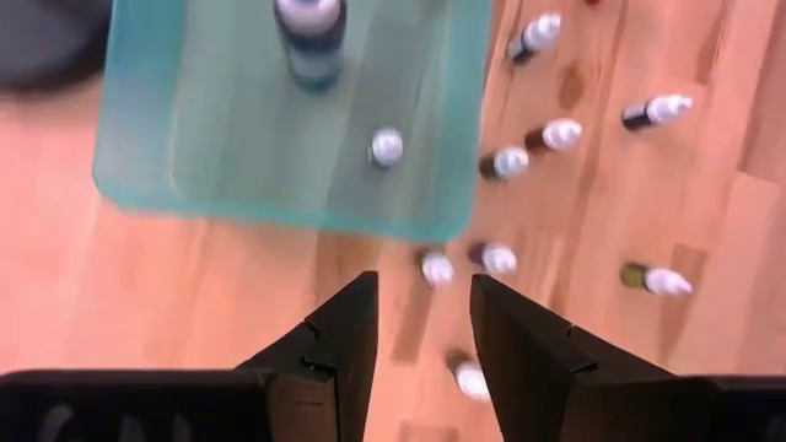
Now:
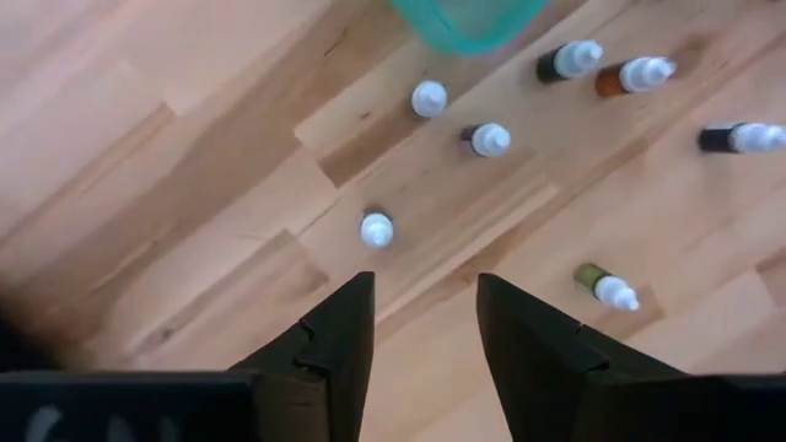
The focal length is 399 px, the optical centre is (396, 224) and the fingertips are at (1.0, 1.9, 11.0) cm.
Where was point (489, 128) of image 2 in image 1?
[491, 250]
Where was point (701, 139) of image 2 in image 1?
[627, 125]
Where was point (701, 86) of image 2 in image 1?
[598, 94]
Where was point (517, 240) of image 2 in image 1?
[564, 292]
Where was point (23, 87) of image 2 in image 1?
out of view
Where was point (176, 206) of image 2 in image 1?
out of view
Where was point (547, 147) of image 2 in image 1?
[531, 217]
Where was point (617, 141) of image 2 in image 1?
[574, 174]
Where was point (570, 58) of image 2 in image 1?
[507, 166]
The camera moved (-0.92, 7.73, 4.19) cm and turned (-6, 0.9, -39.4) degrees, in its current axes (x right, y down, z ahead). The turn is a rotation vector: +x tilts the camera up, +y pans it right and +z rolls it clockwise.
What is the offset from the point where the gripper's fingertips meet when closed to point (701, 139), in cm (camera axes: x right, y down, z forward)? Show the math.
Same point in image 1: (627, 125)
Lens distortion: small
With the camera's turn undone = (627, 125) rotated by (6, -0.9, 39.4) degrees = (645, 254)
Shift in y = 254 - 139 = 115 px
Pixels from centre = 254 - 224 = 30 px
Depth = (focal length * move down - pixels from centre * move ahead) / shift = (399 * 7.73 - 30 * 4.19) / 115 = (3084.27 - 125.7) / 115 = 2958.57 / 115 = 25.7 cm
Right of the camera ~ 20.0 cm
Down from the camera ~ -5.6 cm
Offset = (right, down, depth) - fingertips = (20.0, -5.6, 25.7) - (1.0, 1.9, 11.0) = (19.0, -7.5, 14.7) cm
Is that point where the fingertips would close? no
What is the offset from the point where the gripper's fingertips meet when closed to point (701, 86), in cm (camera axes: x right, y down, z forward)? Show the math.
Same point in image 1: (598, 94)
Lens distortion: small
With the camera's turn undone = (598, 94) rotated by (6, -0.9, 39.4) degrees = (645, 211)
Shift in y = 211 - 86 = 125 px
Pixels from centre = 211 - 224 = -13 px
Depth = (focal length * move down - pixels from centre * move ahead) / shift = (399 * 7.73 - (-13) * 4.19) / 125 = (3084.27 - (-54.47)) / 125 = 3138.74 / 125 = 25.1 cm
Right of the camera ~ 19.5 cm
Down from the camera ~ -8.8 cm
Offset = (right, down, depth) - fingertips = (19.5, -8.8, 25.1) - (1.0, 1.9, 11.0) = (18.5, -10.7, 14.1) cm
Is that point where the fingertips would close? no
